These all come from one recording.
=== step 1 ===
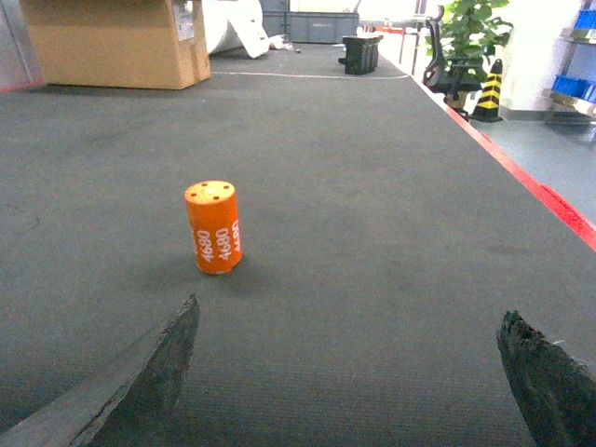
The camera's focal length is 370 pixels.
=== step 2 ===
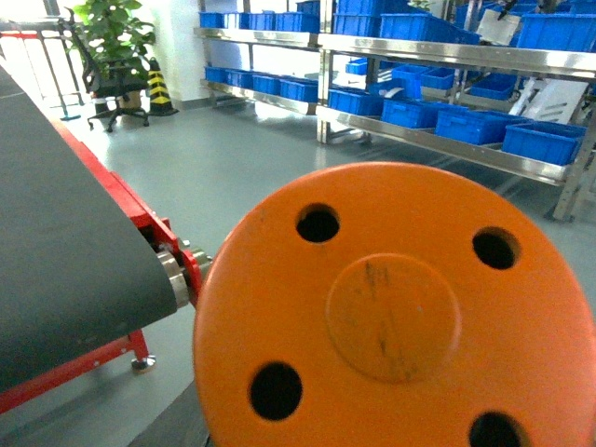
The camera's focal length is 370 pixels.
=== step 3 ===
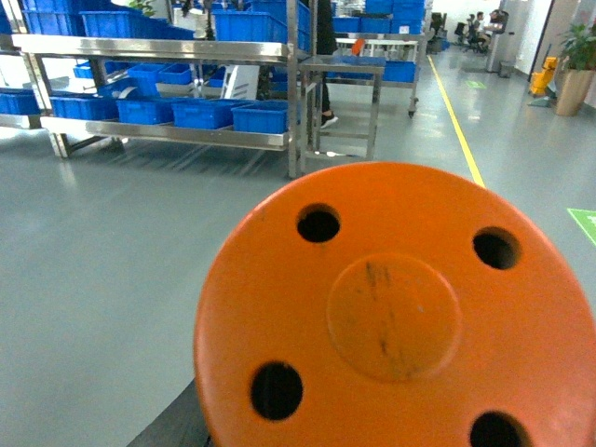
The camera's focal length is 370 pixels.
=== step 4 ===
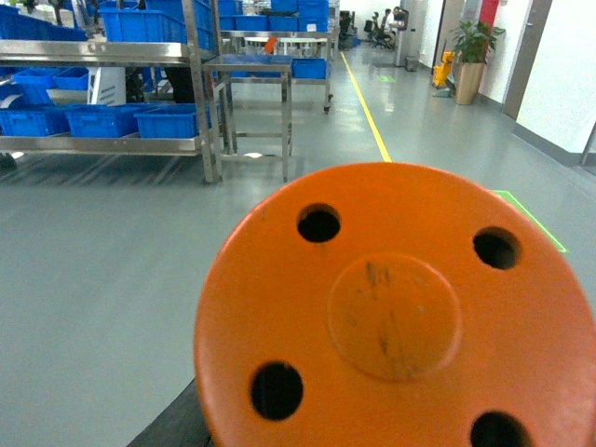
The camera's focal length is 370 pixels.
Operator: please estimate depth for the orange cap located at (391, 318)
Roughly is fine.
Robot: About 70mm.
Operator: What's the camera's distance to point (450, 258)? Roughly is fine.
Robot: About 77mm.
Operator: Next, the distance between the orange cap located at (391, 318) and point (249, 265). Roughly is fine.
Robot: About 31mm.
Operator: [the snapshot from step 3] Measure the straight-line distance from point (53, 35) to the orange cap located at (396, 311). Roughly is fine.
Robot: About 3218mm.
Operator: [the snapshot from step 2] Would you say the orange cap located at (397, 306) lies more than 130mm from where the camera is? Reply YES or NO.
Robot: NO.
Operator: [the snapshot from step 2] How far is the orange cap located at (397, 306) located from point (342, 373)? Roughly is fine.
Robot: About 16mm.
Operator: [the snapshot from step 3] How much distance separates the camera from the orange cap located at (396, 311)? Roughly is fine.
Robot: About 71mm.
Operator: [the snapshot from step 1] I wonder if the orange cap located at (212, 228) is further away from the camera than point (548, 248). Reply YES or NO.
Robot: NO.
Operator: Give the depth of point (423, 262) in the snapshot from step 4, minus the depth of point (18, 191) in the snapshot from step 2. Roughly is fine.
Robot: -593mm.
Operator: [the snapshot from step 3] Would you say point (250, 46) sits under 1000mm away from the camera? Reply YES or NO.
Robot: NO.
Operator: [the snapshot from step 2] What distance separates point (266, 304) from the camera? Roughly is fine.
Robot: About 72mm.
